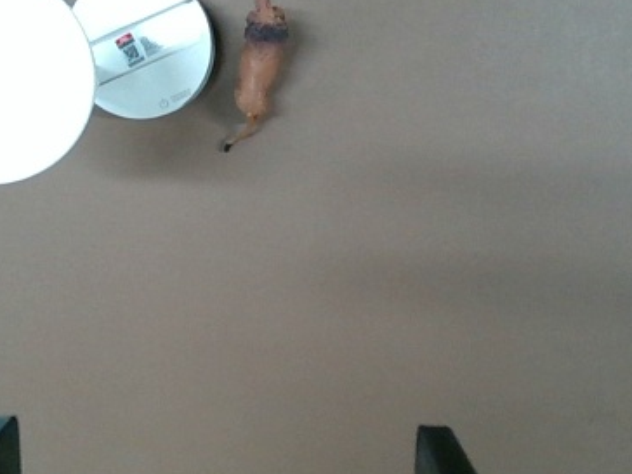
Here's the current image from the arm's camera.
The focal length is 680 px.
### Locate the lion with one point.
(259,72)

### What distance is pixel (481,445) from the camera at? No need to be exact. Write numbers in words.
Sixty-six centimetres.

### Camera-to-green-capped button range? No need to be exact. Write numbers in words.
No green-capped button in this image.

